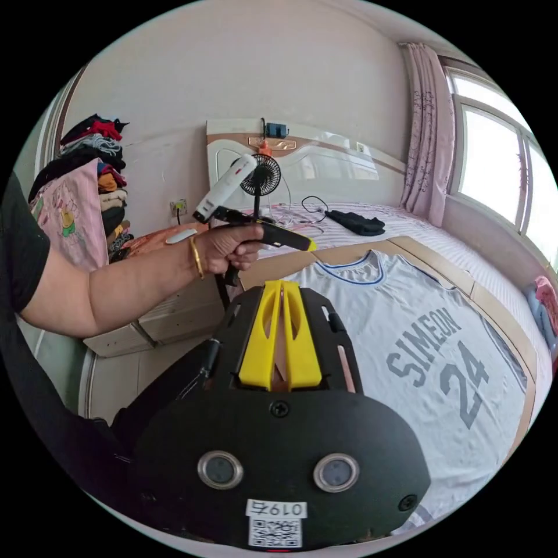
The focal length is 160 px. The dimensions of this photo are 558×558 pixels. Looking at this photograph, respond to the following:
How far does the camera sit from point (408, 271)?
0.54 metres

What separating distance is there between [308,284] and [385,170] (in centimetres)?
193.9

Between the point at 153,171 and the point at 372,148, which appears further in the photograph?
the point at 372,148

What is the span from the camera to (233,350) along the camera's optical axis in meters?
0.07

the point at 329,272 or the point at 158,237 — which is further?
the point at 158,237

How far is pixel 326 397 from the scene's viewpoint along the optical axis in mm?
47

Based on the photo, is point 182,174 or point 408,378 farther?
point 182,174

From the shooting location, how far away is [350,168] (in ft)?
3.97

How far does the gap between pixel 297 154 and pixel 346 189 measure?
1.880 ft

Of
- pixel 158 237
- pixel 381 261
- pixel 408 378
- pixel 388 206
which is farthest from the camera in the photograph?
pixel 388 206

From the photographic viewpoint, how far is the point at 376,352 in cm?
28.8

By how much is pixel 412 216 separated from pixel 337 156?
3.968 feet

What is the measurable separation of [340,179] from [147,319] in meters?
1.84

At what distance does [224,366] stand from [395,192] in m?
2.42

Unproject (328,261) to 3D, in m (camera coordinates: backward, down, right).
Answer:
(-0.578, -0.076, 0.186)

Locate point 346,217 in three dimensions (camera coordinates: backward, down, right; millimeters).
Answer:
(-1014, -445, 471)

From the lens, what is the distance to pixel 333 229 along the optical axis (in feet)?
2.92

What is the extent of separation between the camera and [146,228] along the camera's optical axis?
3.312ft

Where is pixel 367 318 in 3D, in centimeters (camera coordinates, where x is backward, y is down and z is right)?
(-35.8, 8.7, 22.0)

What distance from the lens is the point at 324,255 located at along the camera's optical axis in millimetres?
619

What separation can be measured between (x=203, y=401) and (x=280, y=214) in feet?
3.47

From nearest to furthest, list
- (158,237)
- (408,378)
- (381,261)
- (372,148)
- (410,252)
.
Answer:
(408,378)
(381,261)
(410,252)
(158,237)
(372,148)

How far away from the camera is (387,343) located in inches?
11.91
